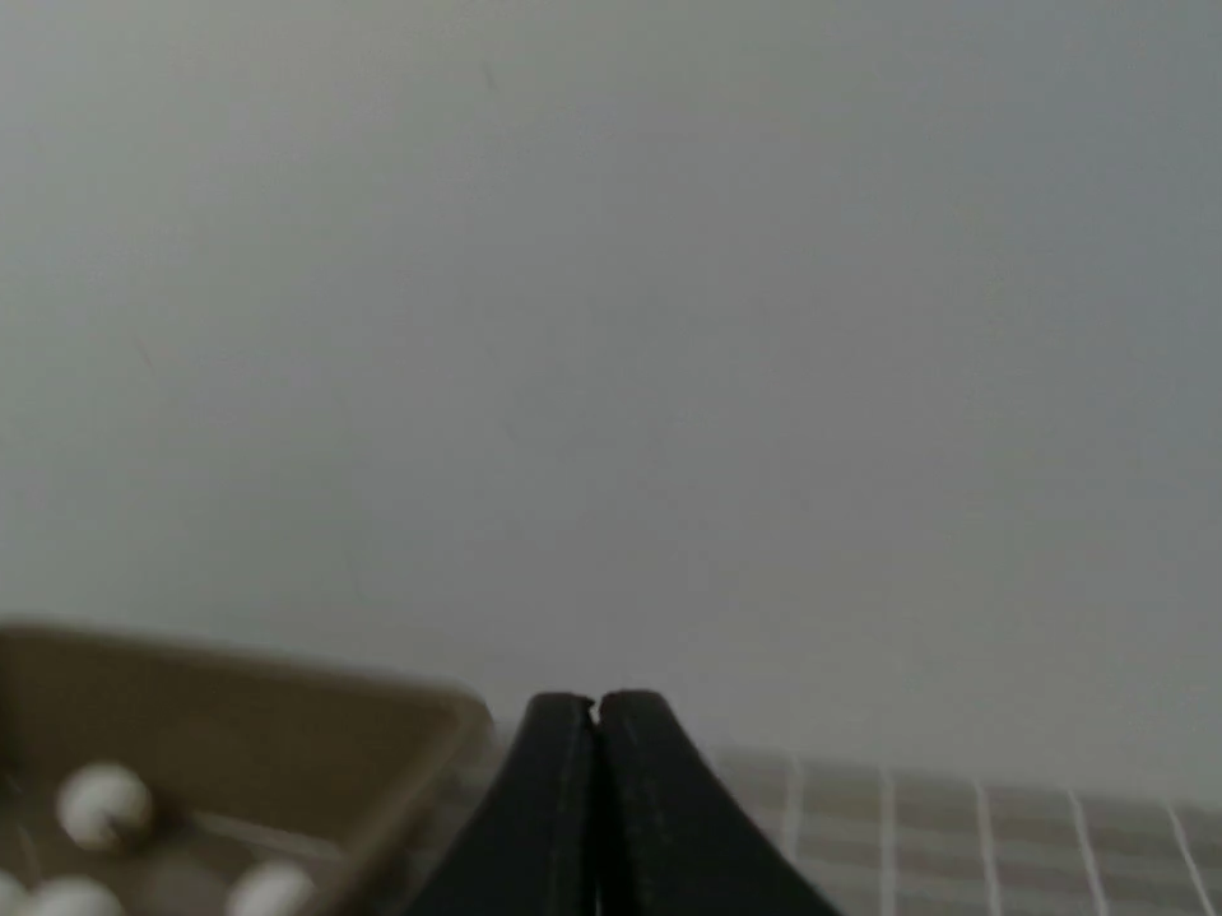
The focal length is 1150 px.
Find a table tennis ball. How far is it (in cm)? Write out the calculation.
Pixel: (107, 807)
Edge pixels: (56, 807), (153, 807)
Size in the image = 153 - 56 = 97 px
Actual size ≈ 4.6 cm
Distance from the camera = focal length × actual size / size in the image = 1150 × 4.6 / 97 = 54.5 cm
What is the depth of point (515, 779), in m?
0.096
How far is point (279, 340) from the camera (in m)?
0.624
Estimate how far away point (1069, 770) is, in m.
0.608
